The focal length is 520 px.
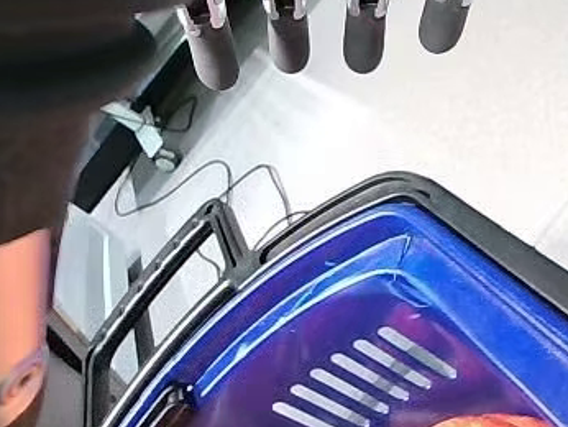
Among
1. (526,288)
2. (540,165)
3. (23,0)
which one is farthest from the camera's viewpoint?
(540,165)

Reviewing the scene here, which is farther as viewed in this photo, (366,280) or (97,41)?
(366,280)

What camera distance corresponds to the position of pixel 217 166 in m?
1.24

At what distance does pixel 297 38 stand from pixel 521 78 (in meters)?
0.55

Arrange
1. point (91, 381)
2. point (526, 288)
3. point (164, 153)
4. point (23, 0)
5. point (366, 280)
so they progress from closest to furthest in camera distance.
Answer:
point (23, 0) → point (526, 288) → point (366, 280) → point (91, 381) → point (164, 153)

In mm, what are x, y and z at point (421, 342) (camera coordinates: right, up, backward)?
(72, -67, -270)

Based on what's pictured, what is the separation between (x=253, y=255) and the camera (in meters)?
0.28

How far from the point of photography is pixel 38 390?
0.08 metres

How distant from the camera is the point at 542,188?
1.760ft

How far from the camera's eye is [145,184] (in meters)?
1.56

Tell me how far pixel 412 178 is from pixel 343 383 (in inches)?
5.26

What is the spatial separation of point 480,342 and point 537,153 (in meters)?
0.46

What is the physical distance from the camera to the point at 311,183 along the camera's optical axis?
87.5 centimetres

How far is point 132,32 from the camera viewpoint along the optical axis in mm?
58

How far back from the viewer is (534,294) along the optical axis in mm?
160

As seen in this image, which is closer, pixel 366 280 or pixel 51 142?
pixel 51 142

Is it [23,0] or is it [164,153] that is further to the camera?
[164,153]

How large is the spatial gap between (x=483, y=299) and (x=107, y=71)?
155 millimetres

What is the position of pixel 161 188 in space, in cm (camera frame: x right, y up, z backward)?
(-32.9, 7.2, -145.1)

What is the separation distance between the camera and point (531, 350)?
0.517 feet

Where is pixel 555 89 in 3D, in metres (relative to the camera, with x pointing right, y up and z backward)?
(0.315, 0.144, -0.577)

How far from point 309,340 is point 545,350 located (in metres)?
0.13
